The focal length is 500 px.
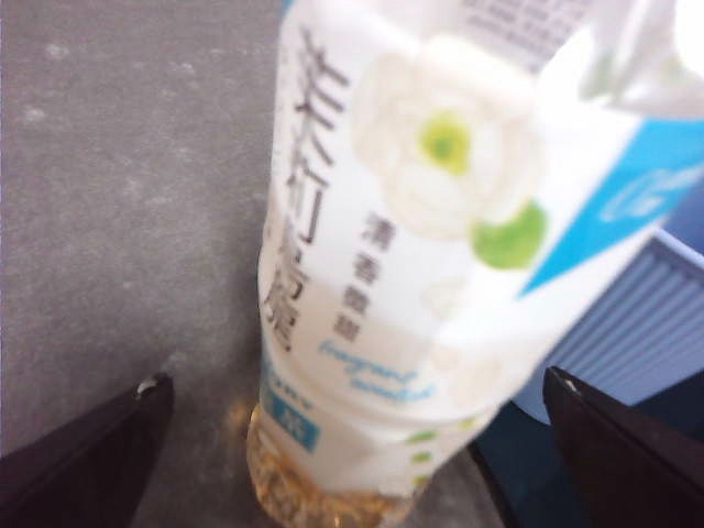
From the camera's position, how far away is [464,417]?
96 millimetres

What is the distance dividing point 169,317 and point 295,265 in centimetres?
15.3

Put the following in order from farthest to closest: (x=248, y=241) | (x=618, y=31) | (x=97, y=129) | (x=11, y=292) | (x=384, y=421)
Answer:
(x=97, y=129), (x=248, y=241), (x=11, y=292), (x=384, y=421), (x=618, y=31)

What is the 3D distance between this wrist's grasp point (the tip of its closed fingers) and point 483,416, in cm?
3.3

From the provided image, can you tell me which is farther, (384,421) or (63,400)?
(63,400)

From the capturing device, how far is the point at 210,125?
0.997ft

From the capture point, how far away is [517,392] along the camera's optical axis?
0.677 feet

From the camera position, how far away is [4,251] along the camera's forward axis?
21.9 cm

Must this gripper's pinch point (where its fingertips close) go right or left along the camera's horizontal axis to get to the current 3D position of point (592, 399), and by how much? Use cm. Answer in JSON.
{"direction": "right", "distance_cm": 4.6}

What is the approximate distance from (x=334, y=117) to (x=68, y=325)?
18.9 centimetres

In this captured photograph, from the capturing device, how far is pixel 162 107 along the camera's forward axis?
12.06 inches

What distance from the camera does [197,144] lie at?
0.290 meters

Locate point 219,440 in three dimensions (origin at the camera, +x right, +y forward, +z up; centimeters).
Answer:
(-5.2, 18.4, -6.5)

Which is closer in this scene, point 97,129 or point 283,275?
point 283,275

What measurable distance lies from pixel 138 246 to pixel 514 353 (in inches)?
7.94

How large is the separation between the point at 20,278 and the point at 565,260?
22.6cm

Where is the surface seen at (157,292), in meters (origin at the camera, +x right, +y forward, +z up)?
(-0.089, 0.220, -0.012)

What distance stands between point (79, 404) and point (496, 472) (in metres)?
0.157

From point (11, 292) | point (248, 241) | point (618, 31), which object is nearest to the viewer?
point (618, 31)

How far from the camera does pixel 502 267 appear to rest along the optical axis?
63 mm

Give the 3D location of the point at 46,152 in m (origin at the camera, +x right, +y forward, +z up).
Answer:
(-0.164, 0.263, 0.059)

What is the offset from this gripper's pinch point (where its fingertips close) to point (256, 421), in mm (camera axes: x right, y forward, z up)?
(-34, 38, -21)

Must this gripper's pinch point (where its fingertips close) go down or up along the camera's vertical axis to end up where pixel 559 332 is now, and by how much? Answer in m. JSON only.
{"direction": "up", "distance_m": 0.019}

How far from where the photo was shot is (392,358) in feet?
0.265

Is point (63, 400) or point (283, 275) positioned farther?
point (63, 400)

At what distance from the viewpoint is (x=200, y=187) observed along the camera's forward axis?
0.268 meters

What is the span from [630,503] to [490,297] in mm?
53
